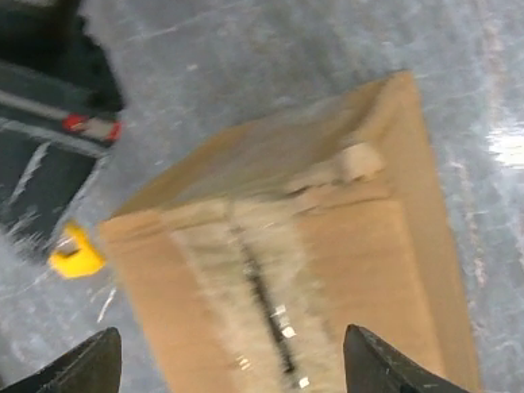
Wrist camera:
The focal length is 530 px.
Are my fingertips within 0.1 m of the box @ [300, 226]?
Answer: Yes
